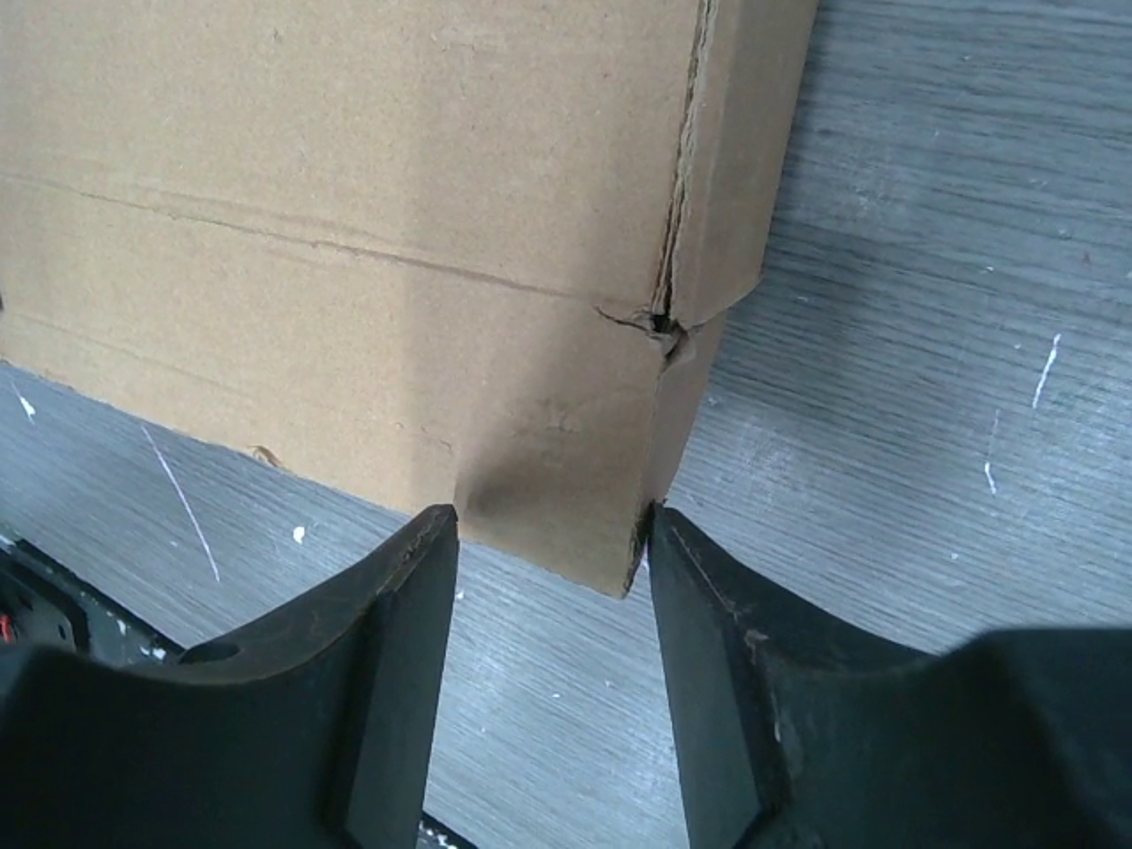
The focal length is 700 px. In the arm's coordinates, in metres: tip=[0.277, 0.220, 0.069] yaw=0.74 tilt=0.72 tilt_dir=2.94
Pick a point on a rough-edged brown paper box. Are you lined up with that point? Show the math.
Rough-edged brown paper box: at (421, 252)
Spot straight below the gripper: (546, 515)
Offset right in the image ≈ -0.024 m
Offset up in the image ≈ 0.054 m
Image right, in the arm's axes = (cos(yaw), sin(yaw)) = (cos(0.74), sin(0.74)) = (0.738, 0.674)
Image up, in the arm's axes = (-sin(yaw), cos(yaw)) = (-0.674, 0.738)
Move = offset right * image right + offset up * image up = -0.024 * (0.738, 0.674) + 0.054 * (-0.674, 0.738) = (-0.054, 0.024) m
Target = tip + move = (0.277, 0.220) + (-0.054, 0.024) = (0.223, 0.244) m
Distance to move = sqrt((-0.054)^2 + 0.024^2) = 0.059 m
Lined up (within 0.02 m)? 0.059 >= 0.02, so no
